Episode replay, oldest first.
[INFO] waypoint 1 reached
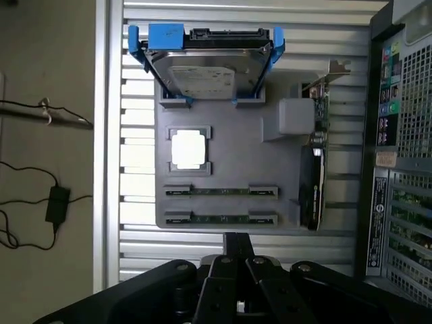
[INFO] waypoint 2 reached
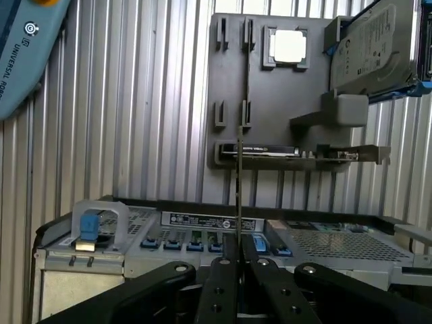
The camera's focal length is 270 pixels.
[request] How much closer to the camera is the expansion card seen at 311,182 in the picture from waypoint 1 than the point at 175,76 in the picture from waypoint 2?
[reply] 8.9 centimeters
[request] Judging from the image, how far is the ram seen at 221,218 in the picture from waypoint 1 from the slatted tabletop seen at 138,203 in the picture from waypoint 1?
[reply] 11.5 centimeters
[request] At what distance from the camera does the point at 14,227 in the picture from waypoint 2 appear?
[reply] 37.0 centimeters
